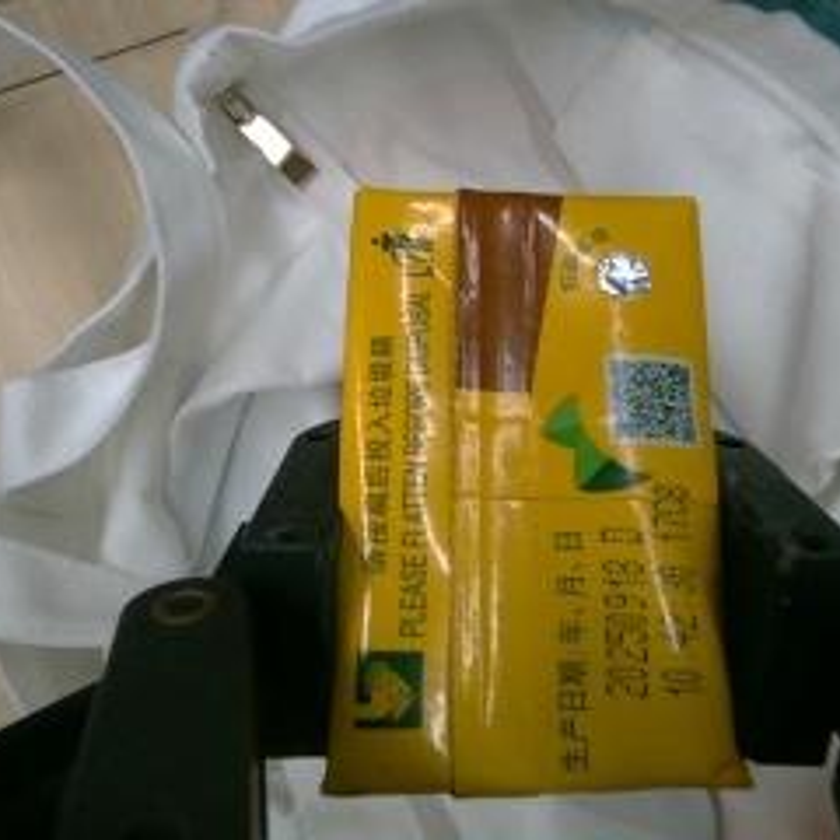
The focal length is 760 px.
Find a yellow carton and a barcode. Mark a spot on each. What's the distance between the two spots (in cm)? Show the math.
Yellow carton: pixel (530, 663), depth ≈ 7.3 cm
Barcode: pixel (649, 379), depth ≈ 8.1 cm
Gap across the image ≈ 3.1 cm
Depth gap = 8.1 - 7.3 = 0.8 cm
Total distance = √(gap across the image² + depth gap²) = √(3.1² + 0.8²) = 3.2 cm
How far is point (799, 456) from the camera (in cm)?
19.9
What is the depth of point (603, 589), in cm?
7.5
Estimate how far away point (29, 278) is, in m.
0.230
